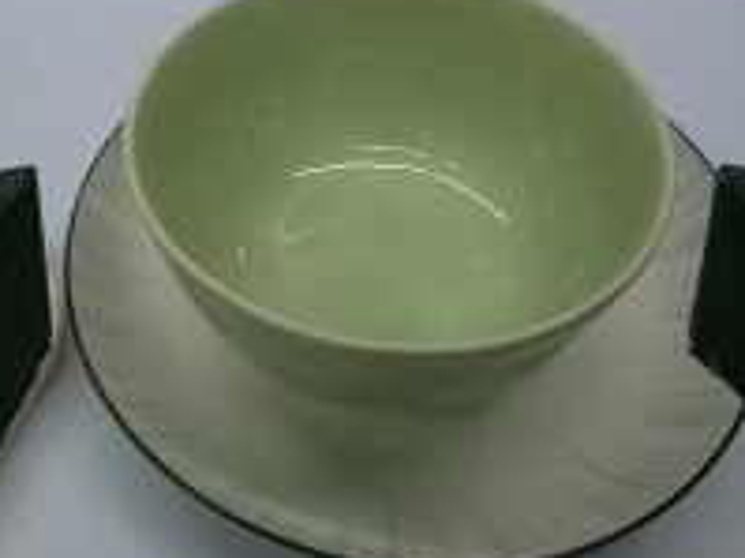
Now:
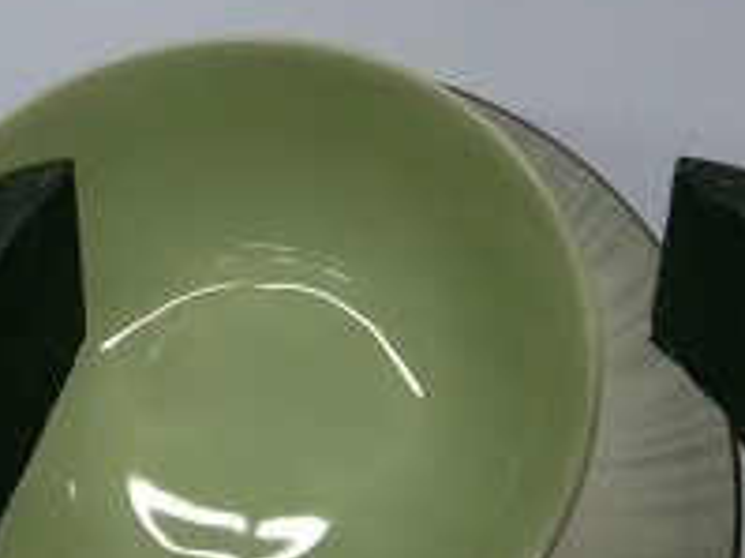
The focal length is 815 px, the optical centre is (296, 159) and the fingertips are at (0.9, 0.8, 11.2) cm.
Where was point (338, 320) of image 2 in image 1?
[451, 194]
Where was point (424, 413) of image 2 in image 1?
[522, 261]
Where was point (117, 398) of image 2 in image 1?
[267, 240]
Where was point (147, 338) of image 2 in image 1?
[292, 198]
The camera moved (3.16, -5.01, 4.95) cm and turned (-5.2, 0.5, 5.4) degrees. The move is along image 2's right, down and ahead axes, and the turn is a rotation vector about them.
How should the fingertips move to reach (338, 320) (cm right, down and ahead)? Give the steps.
Same point in image 1: (451, 194)
Lens distortion: small
Without the rotation = (451, 194) rotated by (5.2, -0.5, -5.4) degrees = (443, 106)
Parallax in y = 106 − 320 = -214 px
Pixels from centre = 106 − 159 = -53 px
Depth = (focal length × move down − pixels from centre × move ahead) / parallax = (815 × (-5.01) − (-53) × 4.95) / (-214) = (-4083.15 − (-262.35)) / (-214) = -3820.8 / (-214) = 17.9 cm
Right of the camera = (x − centre x) × depth / focal length = (338 − 296) × 17.9 / 815 = 0.9 cm
Down from the camera = (y − centre y) × depth / focal length = (320 − 159) × 17.9 / 815 = 3.5 cm
From the fingertips = (right, down, depth) − fingertips = (0.9, 3.5, 17.9) − (0.9, 0.8, 11.2) = (0.0, 2.7, 6.7) cm
Is that point where the fingertips would close? no
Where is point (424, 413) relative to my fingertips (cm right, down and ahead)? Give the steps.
Same point in image 1: (522, 261)
Lens distortion: small
Without the rotation = (522, 261) rotated by (5.2, -0.5, -5.4) degrees = (518, 165)
Parallax in y = 165 − 413 = -248 px
Pixels from centre = 165 − 159 = 6 px
Depth = (focal length × move down − pixels from centre × move ahead) / parallax = (815 × (-5.01) − 6 × 4.95) / (-248) = (-4083.15 − 29.7) / (-248) = -4112.85 / (-248) = 16.6 cm
Right of the camera = (x − centre x) × depth / focal length = (424 − 296) × 16.6 / 815 = 2.6 cm
Down from the camera = (y − centre y) × depth / focal length = (413 − 159) × 16.6 / 815 = 5.2 cm
From the fingertips = (right, down, depth) − fingertips = (2.6, 5.2, 16.6) − (0.9, 0.8, 11.2) = (1.7, 4.4, 5.4) cm
Is that point where the fingertips would close? no
